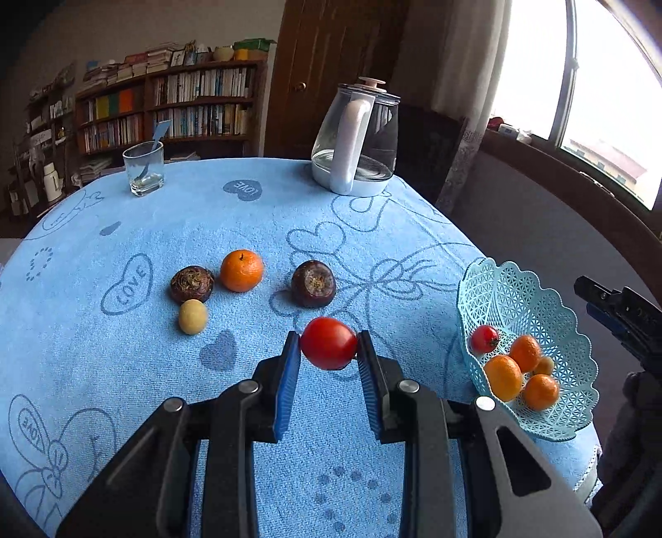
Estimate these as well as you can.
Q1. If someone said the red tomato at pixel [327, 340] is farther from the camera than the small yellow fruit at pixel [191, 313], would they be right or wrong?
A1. Wrong.

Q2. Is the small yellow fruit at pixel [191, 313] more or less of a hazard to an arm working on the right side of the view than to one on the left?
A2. Less.

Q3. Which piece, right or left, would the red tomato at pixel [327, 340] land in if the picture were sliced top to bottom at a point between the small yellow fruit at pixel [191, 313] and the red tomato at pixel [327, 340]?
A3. Right.

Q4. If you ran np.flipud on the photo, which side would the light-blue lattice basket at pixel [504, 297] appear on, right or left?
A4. Right.

